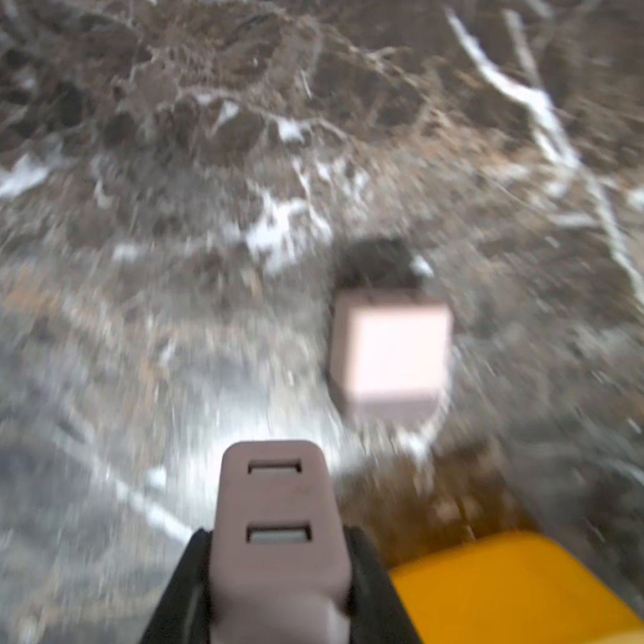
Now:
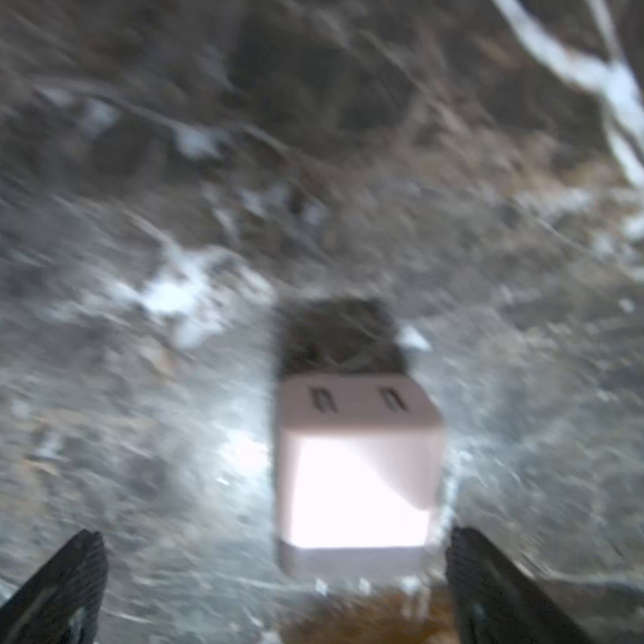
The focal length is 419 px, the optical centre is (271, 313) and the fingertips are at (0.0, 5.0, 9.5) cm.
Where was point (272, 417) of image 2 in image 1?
[326, 325]
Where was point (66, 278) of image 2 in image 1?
[195, 222]
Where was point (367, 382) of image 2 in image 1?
[397, 291]
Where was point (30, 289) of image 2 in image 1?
[168, 229]
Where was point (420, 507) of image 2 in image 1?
[437, 366]
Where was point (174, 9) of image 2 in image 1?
[281, 47]
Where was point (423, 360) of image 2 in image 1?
[428, 280]
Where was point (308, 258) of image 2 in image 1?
[356, 209]
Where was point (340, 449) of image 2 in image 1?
[389, 323]
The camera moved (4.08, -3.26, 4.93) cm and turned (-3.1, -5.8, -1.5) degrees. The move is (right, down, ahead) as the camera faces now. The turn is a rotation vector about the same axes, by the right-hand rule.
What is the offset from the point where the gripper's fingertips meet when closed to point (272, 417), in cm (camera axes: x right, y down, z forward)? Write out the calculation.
Match in image 1: (326, 325)
Lens distortion: small
With the camera's turn undone = (326, 325) rotated by (3.1, 5.8, 1.5) degrees = (370, 304)
Shift in y = 304 - 417 = -113 px
Pixels from centre = 304 - 313 = -9 px
Depth = (focal length · move down - pixels from centre · move ahead) / shift = (419 · (-3.26) - (-9) · 4.93) / (-113) = (-1365.94 - (-44.37)) / (-113) = -1321.57 / (-113) = 11.7 cm
Right of the camera = (x - centre x) · depth / focal length = (272 - 271) · 11.7 / 419 = 0.0 cm
Down from the camera = (y - centre y) · depth / focal length = (417 - 313) · 11.7 / 419 = 2.9 cm
Offset = (right, down, depth) - fingertips = (0.0, 2.9, 11.7) - (0.0, 5.0, 9.5) = (0.0, -2.1, 2.2) cm
If I closed now, would that point be between the fingertips? no
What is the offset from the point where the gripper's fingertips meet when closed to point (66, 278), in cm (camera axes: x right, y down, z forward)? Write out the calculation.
Match in image 1: (195, 222)
Lens distortion: small
With the camera's turn undone = (195, 222) rotated by (3.1, 5.8, 1.5) degrees = (240, 198)
Shift in x = 240 - 66 = 174 px
Pixels from centre = 240 - 271 = -31 px
Depth = (focal length · move right - pixels from centre · move ahead) / shift = (419 · 4.08 - (-31) · 4.93) / 174 = (1709.52 - (-152.83)) / 174 = 1862.35 / 174 = 10.7 cm
Right of the camera = (x - centre x) · depth / focal length = (66 - 271) · 10.7 / 419 = -5.2 cm
Down from the camera = (y - centre y) · depth / focal length = (278 - 313) · 10.7 / 419 = -0.9 cm
Offset = (right, down, depth) - fingertips = (-5.2, -0.9, 10.7) - (0.0, 5.0, 9.5) = (-5.2, -5.9, 1.2) cm
If I closed now, would that point be between the fingertips? no
